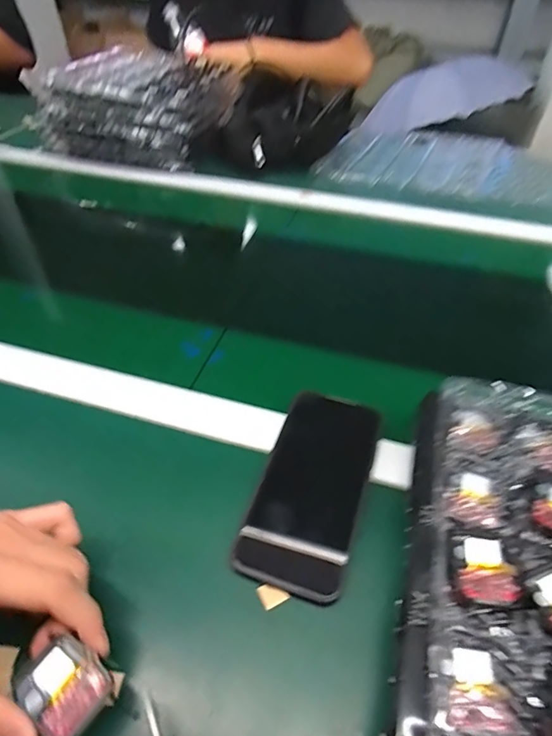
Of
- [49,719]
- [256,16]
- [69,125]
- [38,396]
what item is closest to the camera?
[49,719]

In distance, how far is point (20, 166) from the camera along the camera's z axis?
82.6cm

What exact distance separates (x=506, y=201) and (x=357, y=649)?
676mm

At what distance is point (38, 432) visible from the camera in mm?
378

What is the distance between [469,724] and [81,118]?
2.868 feet

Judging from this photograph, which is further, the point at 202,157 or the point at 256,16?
the point at 256,16

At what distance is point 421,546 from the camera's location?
11.07 inches

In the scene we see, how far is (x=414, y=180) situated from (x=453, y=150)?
18.5 cm

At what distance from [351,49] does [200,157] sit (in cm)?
44.2

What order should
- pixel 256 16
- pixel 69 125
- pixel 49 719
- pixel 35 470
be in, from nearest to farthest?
pixel 49 719 → pixel 35 470 → pixel 69 125 → pixel 256 16

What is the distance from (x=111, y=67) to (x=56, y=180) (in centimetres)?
22.0

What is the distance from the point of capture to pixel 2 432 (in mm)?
381

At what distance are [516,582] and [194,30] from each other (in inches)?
45.18

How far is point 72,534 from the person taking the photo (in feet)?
0.939

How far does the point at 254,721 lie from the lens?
0.865 ft

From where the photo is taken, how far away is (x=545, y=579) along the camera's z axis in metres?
0.259

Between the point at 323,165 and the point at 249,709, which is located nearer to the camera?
the point at 249,709

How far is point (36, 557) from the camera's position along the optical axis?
237 millimetres

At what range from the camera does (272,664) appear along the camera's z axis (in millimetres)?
281

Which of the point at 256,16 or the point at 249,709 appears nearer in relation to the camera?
the point at 249,709

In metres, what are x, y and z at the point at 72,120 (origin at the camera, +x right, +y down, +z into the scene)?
(-0.329, -0.401, 0.732)

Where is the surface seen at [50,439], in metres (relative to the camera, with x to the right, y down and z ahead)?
(-0.187, 0.060, 0.376)

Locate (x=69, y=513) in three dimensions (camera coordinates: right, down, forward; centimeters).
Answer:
(-13.1, 9.3, 28.8)
